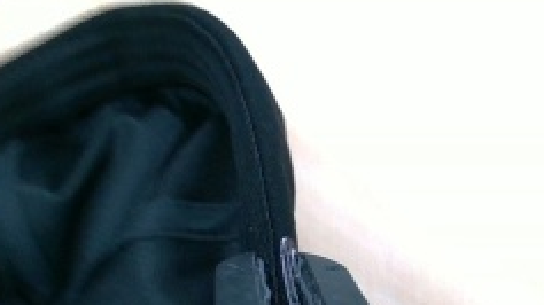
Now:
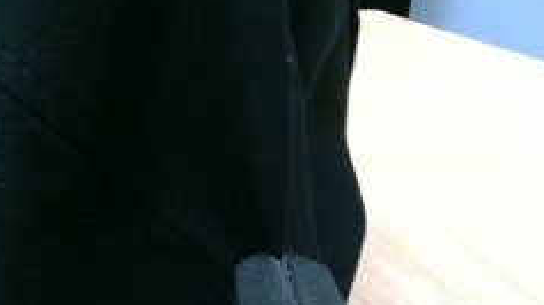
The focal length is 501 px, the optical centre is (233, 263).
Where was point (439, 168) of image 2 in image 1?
[318, 24]
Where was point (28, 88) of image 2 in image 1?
moved
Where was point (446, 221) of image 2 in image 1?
[335, 81]
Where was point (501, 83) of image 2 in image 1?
out of view
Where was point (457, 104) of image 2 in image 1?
out of view
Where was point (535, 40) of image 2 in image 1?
out of view
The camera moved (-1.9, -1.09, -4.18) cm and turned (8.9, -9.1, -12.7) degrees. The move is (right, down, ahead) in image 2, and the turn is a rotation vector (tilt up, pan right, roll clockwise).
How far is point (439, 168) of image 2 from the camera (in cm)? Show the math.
In image 1: (318, 24)
Lens distortion: small
With the camera's turn undone = (318, 24) rotated by (-8.9, 9.1, 12.7) degrees = (437, 137)
Parallax in y = 137 − 168 = -31 px
Pixels from centre = 137 − 263 = -126 px
Depth = (focal length × move down − pixels from centre × move ahead) ÷ parallax = (501 × (-1.09) − (-126) × (-4.18)) ÷ (-31) = (-546.09 − 526.68) ÷ (-31) = -1072.77 ÷ (-31) = 34.6 cm
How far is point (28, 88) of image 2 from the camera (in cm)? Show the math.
In image 1: it moved, so can't triangulate
Estimated depth ≈ 7.3 cm
